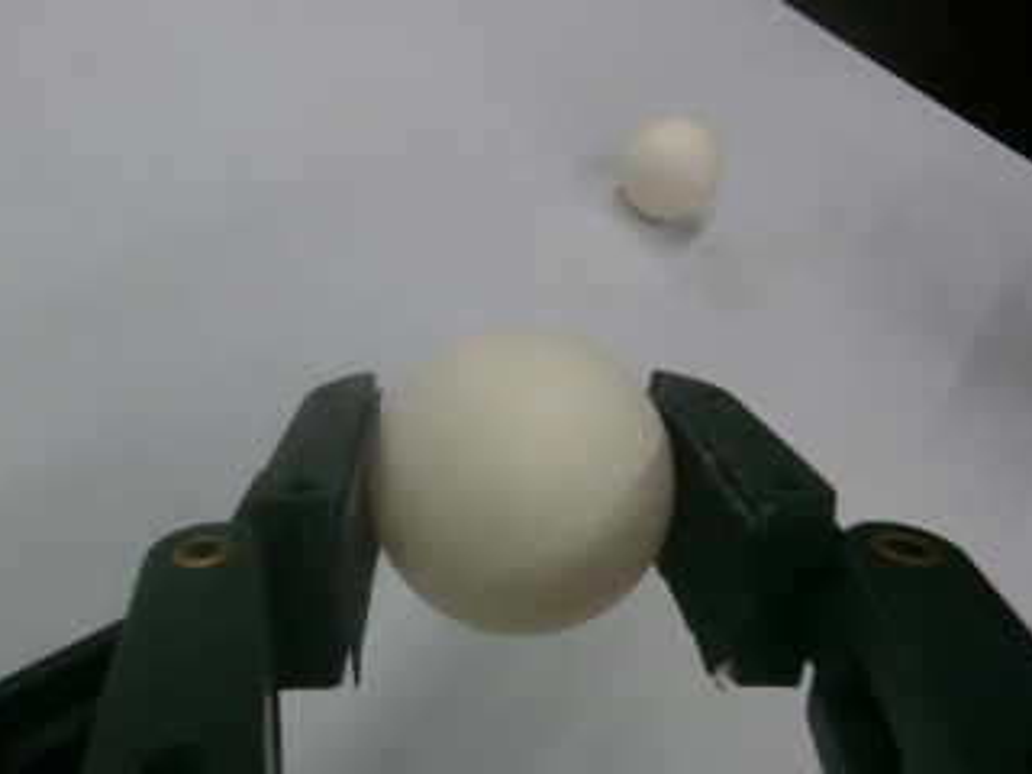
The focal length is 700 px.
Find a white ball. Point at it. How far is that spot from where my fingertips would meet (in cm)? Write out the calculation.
Where the fingertips would meet: pixel (505, 433), depth ≈ 11.4 cm
White ball: pixel (669, 159), depth ≈ 26.8 cm
Forward = object depth − fingertip depth = 26.8 − 11.4 = 15.4 cm
Right of the fingertips ≈ 7.6 cm
Down from the fingertips ≈ -9.5 cm
Distance = √(forward² + right² + down²) = √(15.4² + 7.6² + (-9.5)²) = 19.6 cm
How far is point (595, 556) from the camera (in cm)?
7.2
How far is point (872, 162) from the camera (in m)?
0.368
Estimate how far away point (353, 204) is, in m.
0.259
